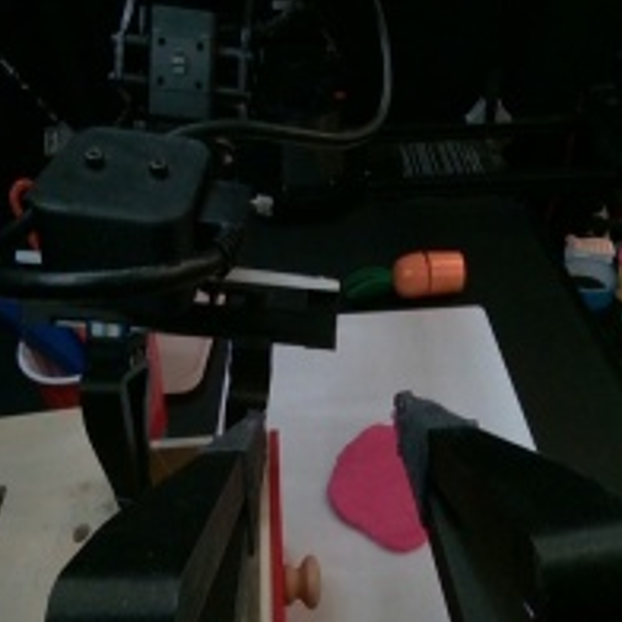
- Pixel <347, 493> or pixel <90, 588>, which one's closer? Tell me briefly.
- Comparing how far pixel <90, 588> and pixel <347, 493> are from the camera, the nearer is pixel <90, 588>.
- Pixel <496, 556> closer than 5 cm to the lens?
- Nope.
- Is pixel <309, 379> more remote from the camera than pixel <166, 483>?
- Yep.
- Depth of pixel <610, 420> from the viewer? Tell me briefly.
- Relative to the camera, pixel <610, 420> sits at a depth of 40.9 cm.
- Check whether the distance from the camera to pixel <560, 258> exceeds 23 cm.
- Yep.
